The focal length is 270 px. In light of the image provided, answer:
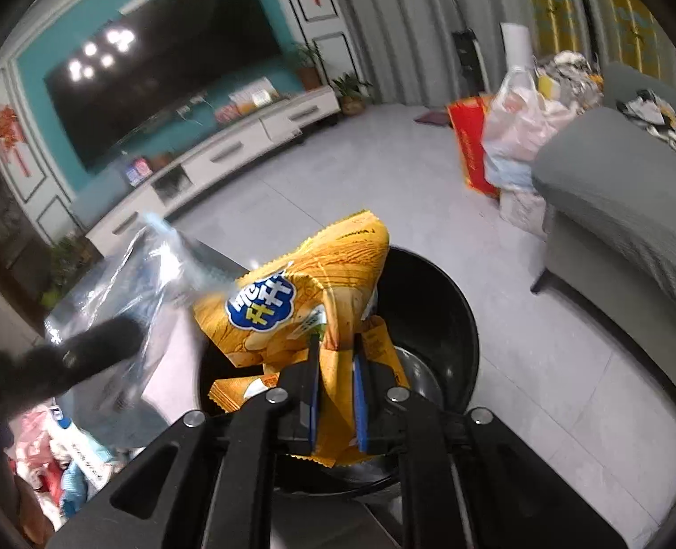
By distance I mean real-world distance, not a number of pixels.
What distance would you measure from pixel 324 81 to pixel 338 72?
0.21m

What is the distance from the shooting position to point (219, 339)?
0.11 m

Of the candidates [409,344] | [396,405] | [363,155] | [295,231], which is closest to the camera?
[396,405]

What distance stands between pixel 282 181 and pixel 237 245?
52.7 centimetres

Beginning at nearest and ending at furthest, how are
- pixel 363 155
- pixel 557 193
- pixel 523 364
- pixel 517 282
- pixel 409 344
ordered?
1. pixel 409 344
2. pixel 557 193
3. pixel 523 364
4. pixel 517 282
5. pixel 363 155

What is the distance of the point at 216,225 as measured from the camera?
1359mm

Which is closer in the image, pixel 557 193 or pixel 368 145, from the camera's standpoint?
pixel 557 193

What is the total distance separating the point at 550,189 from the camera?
0.35m

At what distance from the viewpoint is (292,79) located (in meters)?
1.74

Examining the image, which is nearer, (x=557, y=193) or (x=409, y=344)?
(x=409, y=344)

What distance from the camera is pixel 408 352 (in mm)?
250

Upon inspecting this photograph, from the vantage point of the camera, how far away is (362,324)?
0.373ft

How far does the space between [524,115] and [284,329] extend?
0.74 meters

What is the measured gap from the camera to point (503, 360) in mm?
515

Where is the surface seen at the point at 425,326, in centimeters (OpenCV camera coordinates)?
(7.8, 4.7, 23.2)

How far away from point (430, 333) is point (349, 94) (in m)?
2.37

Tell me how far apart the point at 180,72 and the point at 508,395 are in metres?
2.34

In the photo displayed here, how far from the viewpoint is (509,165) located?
2.060 feet

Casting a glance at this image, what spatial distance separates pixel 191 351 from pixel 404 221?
83.4cm

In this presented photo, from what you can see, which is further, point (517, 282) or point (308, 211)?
point (308, 211)

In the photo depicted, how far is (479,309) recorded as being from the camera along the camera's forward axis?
0.62 meters

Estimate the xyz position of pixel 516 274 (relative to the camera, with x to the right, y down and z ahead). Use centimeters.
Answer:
(49.6, 0.1, 64.6)

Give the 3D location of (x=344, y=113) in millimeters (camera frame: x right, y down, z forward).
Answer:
(57, -1354, 2016)
